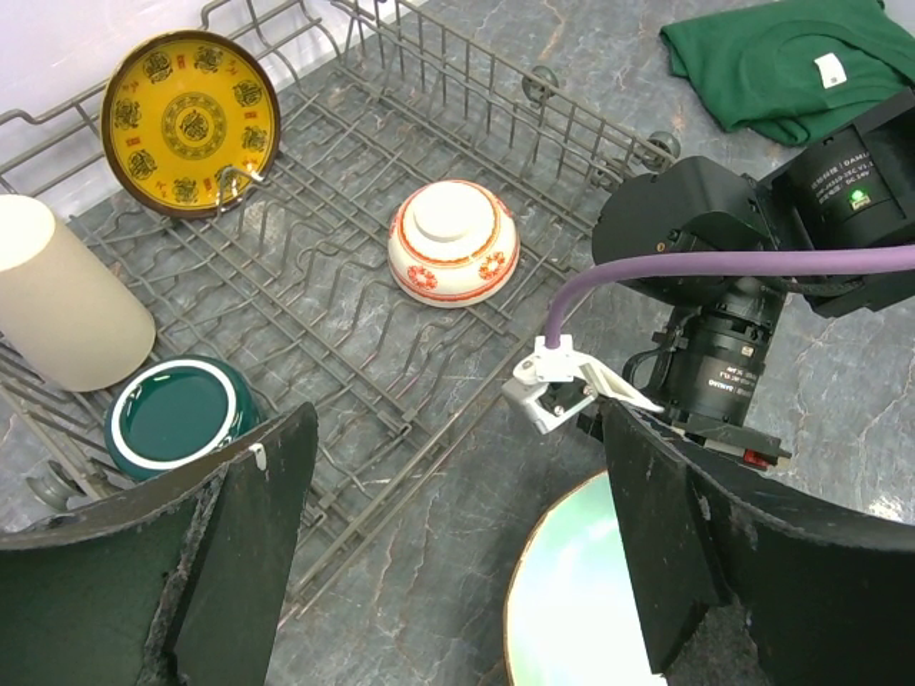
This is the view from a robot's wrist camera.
Q1. Which way, left or right, is the correct direction to pan the camera to centre the tall beige cup?
A1. left

Q2. Looking through the wrist camera, on which side of the gripper would you not find the tall beige cup: right or left?
A2. right

